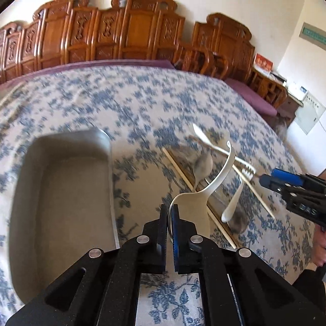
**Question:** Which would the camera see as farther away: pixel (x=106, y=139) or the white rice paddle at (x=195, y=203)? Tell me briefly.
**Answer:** Of pixel (x=106, y=139) and the white rice paddle at (x=195, y=203), the camera is farther from pixel (x=106, y=139).

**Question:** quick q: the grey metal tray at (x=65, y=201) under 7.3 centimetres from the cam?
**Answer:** nope

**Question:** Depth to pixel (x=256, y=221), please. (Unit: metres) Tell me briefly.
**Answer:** Pixel (x=256, y=221) is at a depth of 0.21 metres.

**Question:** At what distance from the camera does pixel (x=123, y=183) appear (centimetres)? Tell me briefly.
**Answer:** Measured from the camera, pixel (x=123, y=183) is 21 centimetres away.

